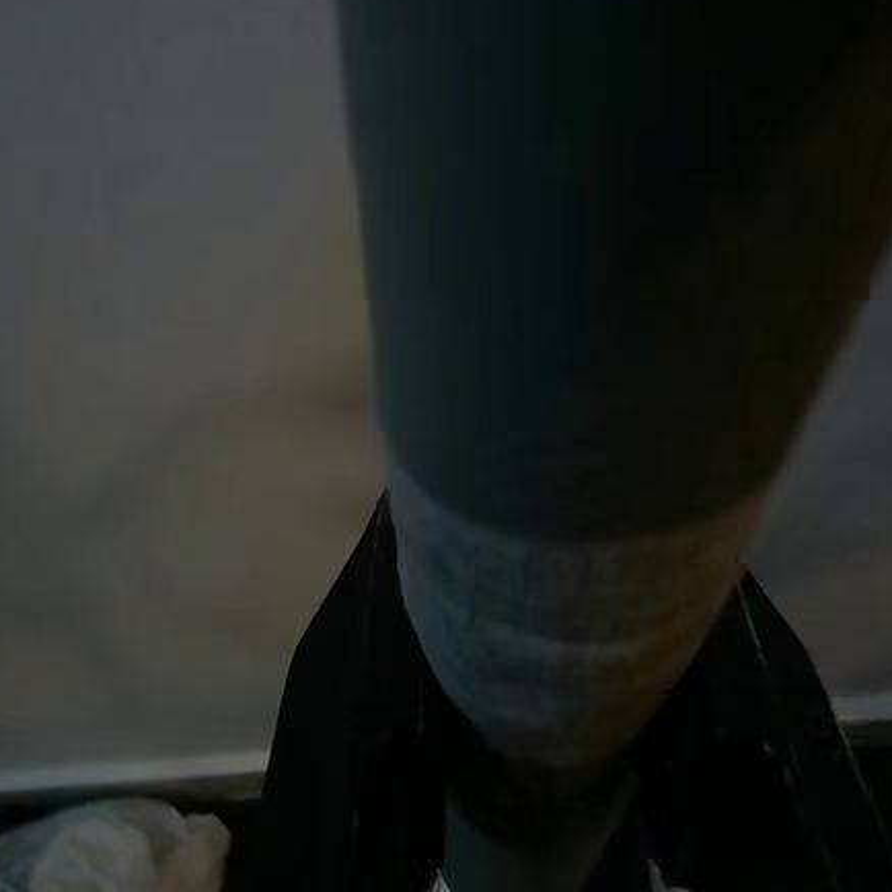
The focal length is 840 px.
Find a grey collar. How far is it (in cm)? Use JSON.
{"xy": [558, 625], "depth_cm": 5.7}
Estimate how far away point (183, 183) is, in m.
0.22
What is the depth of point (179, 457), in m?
0.31
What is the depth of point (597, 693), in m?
0.06
